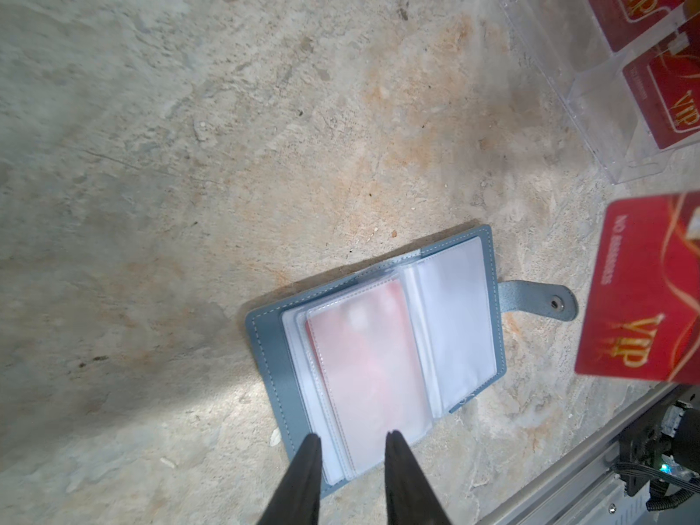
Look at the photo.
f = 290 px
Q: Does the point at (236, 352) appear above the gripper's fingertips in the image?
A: yes
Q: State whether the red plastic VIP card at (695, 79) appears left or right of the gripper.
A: right
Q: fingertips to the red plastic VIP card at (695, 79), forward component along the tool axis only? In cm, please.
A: around 17.4 centimeters
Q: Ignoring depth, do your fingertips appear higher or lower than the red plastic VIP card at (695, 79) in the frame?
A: lower
